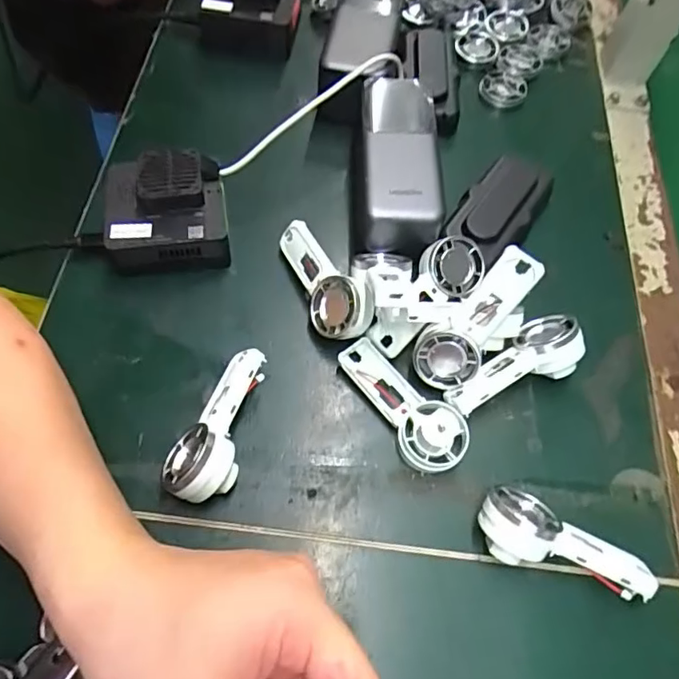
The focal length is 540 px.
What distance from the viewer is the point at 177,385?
0.336m

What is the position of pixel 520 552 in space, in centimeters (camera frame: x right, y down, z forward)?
(9.4, 11.1, 28.0)

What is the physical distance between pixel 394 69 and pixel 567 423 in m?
0.292

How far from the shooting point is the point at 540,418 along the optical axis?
0.339 metres

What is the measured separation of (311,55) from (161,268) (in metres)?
0.230

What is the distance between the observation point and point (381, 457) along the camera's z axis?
1.060 ft

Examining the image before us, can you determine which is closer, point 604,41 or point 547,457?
point 547,457

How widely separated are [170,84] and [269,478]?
0.384 meters

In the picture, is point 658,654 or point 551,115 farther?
point 551,115

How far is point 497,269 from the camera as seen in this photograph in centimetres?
30.3

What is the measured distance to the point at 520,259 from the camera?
11.71 inches

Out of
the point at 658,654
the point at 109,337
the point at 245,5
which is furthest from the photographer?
the point at 245,5

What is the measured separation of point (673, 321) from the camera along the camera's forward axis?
38.6 centimetres

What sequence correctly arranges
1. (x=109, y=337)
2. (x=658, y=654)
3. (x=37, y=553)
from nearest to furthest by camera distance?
(x=37, y=553) < (x=658, y=654) < (x=109, y=337)

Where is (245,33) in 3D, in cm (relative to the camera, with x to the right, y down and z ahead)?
(-8.1, -26.1, 46.0)

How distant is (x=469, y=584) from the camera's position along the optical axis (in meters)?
0.294

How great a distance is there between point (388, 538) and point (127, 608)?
0.510 ft

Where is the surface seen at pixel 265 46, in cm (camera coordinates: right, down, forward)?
(-6.4, -25.4, 46.7)

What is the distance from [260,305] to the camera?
37.3cm

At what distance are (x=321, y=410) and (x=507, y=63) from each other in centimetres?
36.4

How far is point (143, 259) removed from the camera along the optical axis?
35.4 cm

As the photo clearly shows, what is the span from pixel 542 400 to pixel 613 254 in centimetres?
13.9

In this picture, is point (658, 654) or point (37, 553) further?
point (658, 654)
